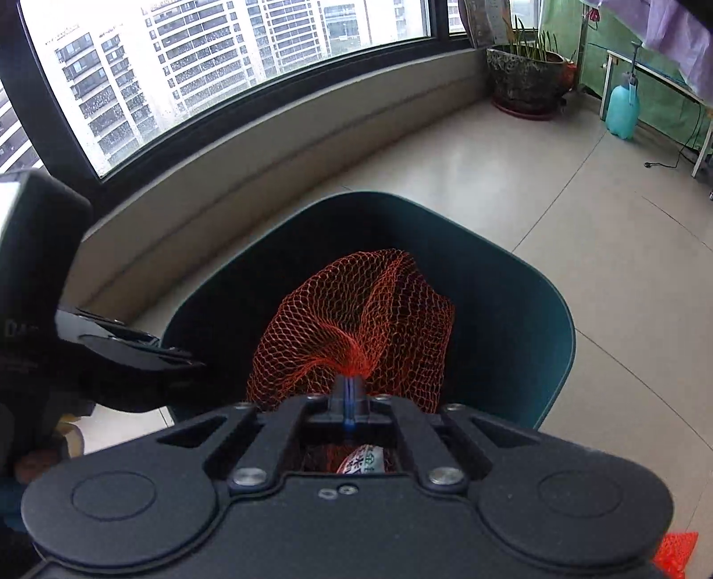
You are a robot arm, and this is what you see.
Along the camera's viewing axis, the spot at pixel (106, 107) is 452 millimetres out.
A straight line from the spot at pixel (472, 268) to the spot at pixel (447, 232) would be 34 millimetres long.
Of the two, the spot at pixel (206, 148) and the spot at pixel (447, 232), the farther is the spot at pixel (206, 148).
The segment joining the spot at pixel (458, 295) and the spot at pixel (535, 209) has a length of 527 millimetres.
The camera is separated from the spot at pixel (458, 295) by 273 millimetres.
The camera is separated from the spot at pixel (444, 463) by 61 millimetres.
Between the spot at pixel (535, 209) and the spot at pixel (472, 268), the more distant from the lens is the spot at pixel (535, 209).
